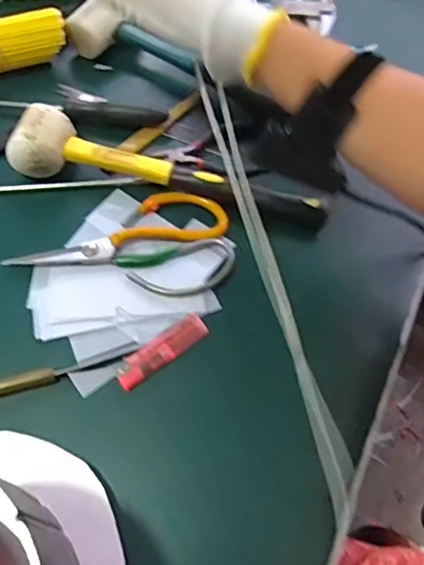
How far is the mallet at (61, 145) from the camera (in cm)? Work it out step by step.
Opposite edges: (15, 125), (317, 229)
Actual size ≈ 28.0 cm
Apparent size = sqrt((317 - 15)^2 + (229 - 125)^2) = 319 px
Focal length ≈ 540 px
Distance = focal length * actual size / apparent size = 540 * 28.0 / 319 = 47.4 cm
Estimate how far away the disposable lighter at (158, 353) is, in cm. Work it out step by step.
Opposite edges: (118, 381), (203, 322)
Actual size ≈ 7.8 cm
Apparent size = sqrt((203 - 118)^2 + (381 - 322)^2) = 103 px
Distance = focal length * actual size / apparent size = 540 * 7.8 / 103 = 40.9 cm
